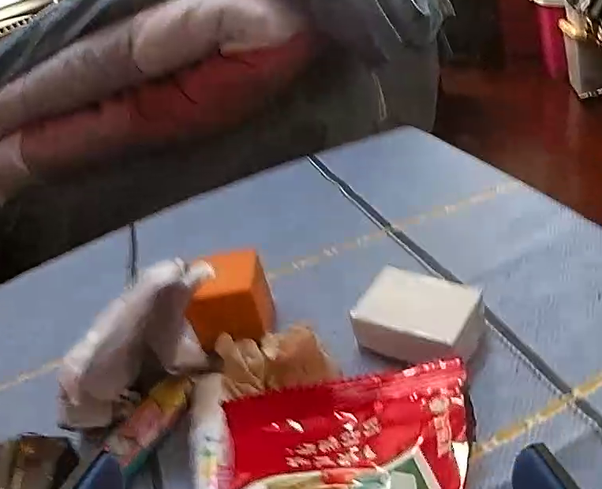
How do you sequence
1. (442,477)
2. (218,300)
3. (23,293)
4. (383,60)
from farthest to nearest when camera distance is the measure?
(383,60), (23,293), (218,300), (442,477)

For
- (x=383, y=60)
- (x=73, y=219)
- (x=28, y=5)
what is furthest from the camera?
(x=28, y=5)

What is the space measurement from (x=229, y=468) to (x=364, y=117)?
0.461 metres

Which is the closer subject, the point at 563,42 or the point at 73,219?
the point at 73,219

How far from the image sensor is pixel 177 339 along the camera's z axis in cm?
21.0

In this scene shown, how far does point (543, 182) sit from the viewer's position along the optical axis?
1.316 m

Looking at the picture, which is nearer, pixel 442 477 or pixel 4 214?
pixel 442 477

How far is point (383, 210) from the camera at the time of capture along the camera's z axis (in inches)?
12.68

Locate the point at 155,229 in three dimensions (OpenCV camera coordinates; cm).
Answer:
(-11.8, -1.5, 38.5)

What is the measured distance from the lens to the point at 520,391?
6.87 inches

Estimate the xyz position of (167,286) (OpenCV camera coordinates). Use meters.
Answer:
(-0.052, 0.016, 0.185)

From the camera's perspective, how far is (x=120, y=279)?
331mm

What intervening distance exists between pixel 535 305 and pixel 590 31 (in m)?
1.881

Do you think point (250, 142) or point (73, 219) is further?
point (73, 219)

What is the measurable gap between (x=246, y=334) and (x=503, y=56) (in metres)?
2.724

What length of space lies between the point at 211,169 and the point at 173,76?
0.118m

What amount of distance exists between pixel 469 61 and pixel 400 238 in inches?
102.28

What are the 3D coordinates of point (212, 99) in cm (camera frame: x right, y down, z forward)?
(-9.4, -15.7, 50.0)

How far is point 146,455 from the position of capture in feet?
0.607

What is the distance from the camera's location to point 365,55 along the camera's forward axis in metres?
0.507

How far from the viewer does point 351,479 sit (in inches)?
4.75

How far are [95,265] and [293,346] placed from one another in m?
0.247

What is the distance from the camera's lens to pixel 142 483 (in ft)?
0.589
